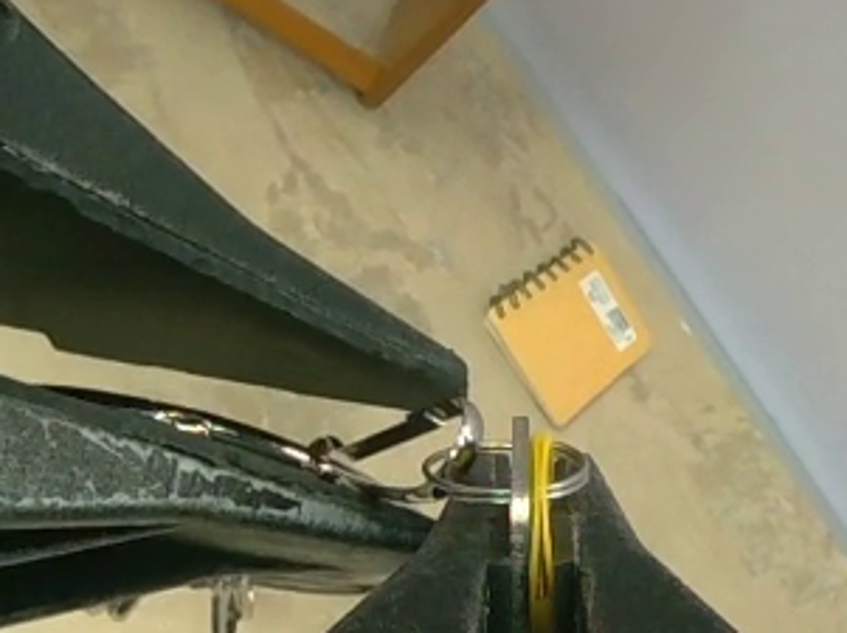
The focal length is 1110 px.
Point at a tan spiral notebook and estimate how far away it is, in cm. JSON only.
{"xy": [564, 319], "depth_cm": 67.0}
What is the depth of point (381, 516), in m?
0.138
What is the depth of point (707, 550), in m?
0.698
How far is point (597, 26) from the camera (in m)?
0.714
